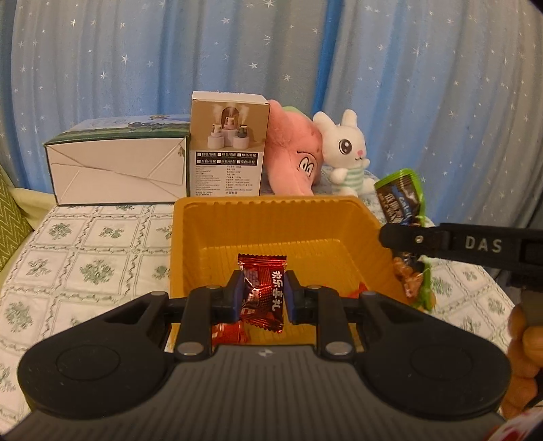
> Do you think the orange tray at pixel (272, 210) or the spot at pixel (443, 46) is closer to the camera?
[A] the spot at pixel (443, 46)
[B] the orange tray at pixel (272, 210)
[B] the orange tray at pixel (272, 210)
> Along the viewing direction, how far away is the spot at pixel (314, 167)?
[A] 0.920 m
[B] 0.497 m
[B] 0.497 m
> I need to know which of the white rabbit plush at pixel (346, 149) and the red foil candy at pixel (263, 292) is farther from the camera.
[A] the white rabbit plush
[B] the red foil candy
[A] the white rabbit plush
> I'd like the distance from the camera to the pink plush at pixel (295, 153).
[A] 0.291 m
[B] 0.473 m
[C] 1.248 m
[D] 0.768 m
[B] 0.473 m
> Roughly how far is the spot at pixel (380, 145) from the white carton at pixel (119, 170) in the actual scene?
[A] 0.738 m
[B] 0.509 m
[A] 0.738 m
> Guess how far the brown product box at pixel (227, 149) is from the lens.
[A] 1.449 m
[B] 0.643 m
[C] 0.428 m
[D] 0.965 m
[C] 0.428 m
> Checking: how far is the flowered tablecloth at pixel (85, 258) from my camera right now?
[A] 0.284 m
[B] 0.606 m
[A] 0.284 m
> Distance of the white carton at pixel (119, 170) from the lens?
[A] 0.654 m
[B] 0.374 m
[C] 0.214 m
[B] 0.374 m
